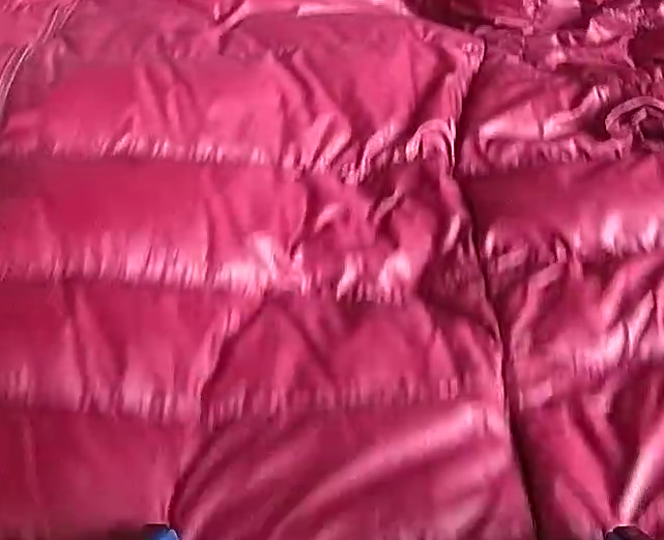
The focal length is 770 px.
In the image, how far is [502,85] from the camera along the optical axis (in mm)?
254

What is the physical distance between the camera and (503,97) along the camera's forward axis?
0.25 meters

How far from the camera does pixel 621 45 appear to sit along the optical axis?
28.6 cm

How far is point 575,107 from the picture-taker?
0.817 feet
